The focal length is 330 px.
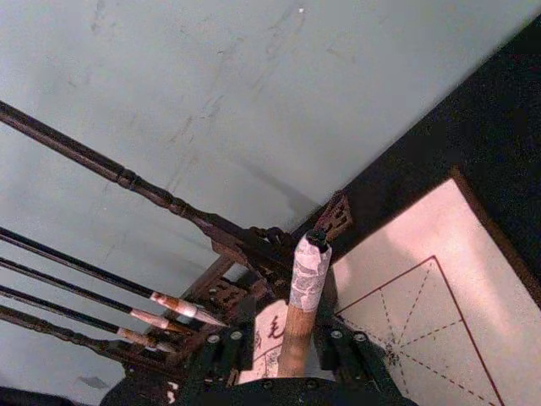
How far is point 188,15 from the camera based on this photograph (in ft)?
0.90

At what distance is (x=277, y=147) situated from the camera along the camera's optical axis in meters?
0.36

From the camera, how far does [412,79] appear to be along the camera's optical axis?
30.8cm

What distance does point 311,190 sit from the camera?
397 millimetres

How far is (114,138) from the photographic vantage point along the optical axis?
35.3cm

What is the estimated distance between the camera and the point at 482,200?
0.23 metres

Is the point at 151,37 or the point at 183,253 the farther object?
the point at 183,253

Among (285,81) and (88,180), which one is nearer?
(285,81)

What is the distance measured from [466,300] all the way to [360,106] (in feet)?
0.66

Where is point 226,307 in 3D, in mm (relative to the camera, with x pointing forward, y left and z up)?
(334, 43, -105)

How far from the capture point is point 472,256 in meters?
0.21

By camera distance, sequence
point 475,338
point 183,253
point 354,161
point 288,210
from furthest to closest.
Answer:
point 183,253 → point 288,210 → point 354,161 → point 475,338

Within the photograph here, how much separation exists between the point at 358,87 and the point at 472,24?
4.02 inches

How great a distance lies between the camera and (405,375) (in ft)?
0.70

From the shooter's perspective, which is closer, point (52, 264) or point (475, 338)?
point (475, 338)

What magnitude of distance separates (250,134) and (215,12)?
0.383ft

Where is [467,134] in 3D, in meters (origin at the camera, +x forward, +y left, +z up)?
(0.271, -0.164, 0.057)

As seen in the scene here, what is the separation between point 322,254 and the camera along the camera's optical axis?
0.487 ft

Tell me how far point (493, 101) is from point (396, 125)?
0.09 metres

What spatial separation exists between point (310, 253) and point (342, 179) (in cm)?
25.1

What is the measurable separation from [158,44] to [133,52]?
0.083 ft

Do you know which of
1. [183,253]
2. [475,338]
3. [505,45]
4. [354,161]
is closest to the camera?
[475,338]

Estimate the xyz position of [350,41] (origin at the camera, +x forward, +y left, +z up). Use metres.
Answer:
(0.288, -0.071, 0.141)
